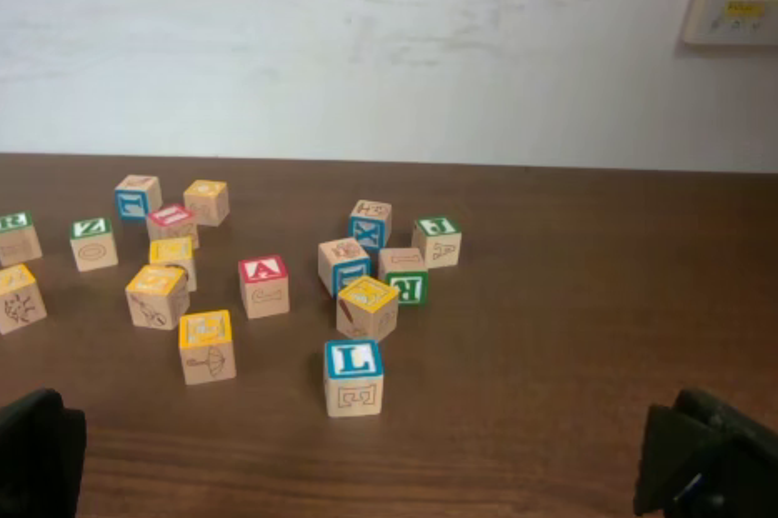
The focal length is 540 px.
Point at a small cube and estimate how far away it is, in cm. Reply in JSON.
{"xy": [7, 287], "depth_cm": 35.8}
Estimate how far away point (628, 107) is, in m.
0.59
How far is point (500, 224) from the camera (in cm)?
50.5
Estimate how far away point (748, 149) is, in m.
0.61
